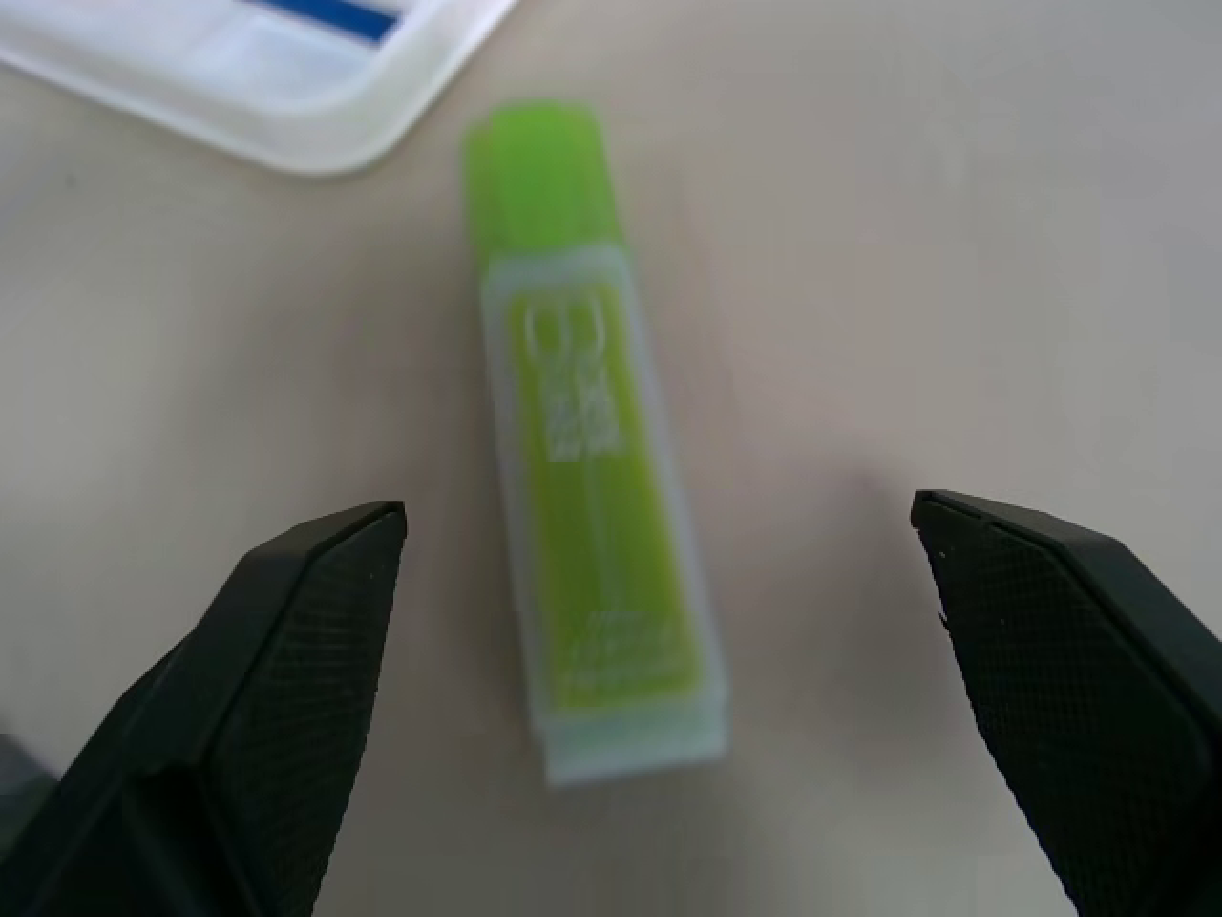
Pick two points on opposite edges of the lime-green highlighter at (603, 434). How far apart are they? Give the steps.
True size ≈ 2.6 cm
Endpoints: (496, 452), (664, 424)
Size in pixels = √((664 - 496)² + (452 - 424)²) = 170 px
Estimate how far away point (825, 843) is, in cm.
9.7
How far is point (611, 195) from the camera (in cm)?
13.3
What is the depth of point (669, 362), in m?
0.131
